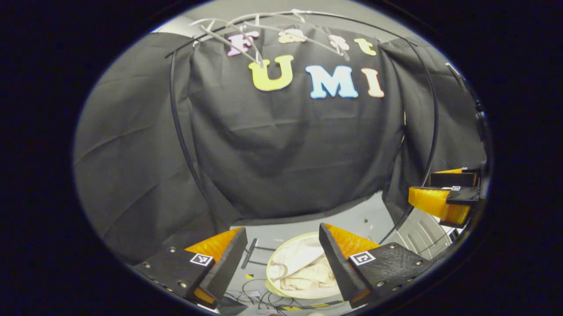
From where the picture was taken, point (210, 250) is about 0.08 metres away.
